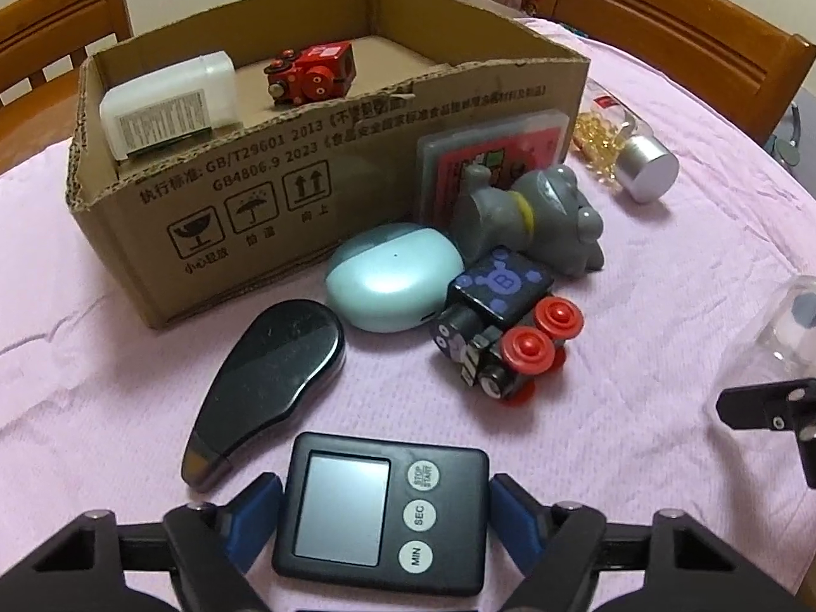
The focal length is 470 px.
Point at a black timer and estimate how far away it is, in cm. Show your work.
Location: (382, 512)
Edge pixels: (284, 504), (486, 524)
Size in the image = sqrt((486 - 284)**2 + (524 - 504)**2) = 203 px
Physical size ~ 6.6 cm
Depth = focal length * physical size / size in the image = 470 * 6.6 / 203 = 15.3 cm
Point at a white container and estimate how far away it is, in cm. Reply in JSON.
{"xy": [167, 107], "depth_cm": 21.4}
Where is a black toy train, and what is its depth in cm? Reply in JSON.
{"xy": [503, 332], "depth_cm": 16.6}
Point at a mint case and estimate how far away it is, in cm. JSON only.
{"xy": [392, 278], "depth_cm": 18.1}
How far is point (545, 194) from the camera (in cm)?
18.6
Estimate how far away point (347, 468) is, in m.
0.153
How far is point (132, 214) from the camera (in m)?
0.142
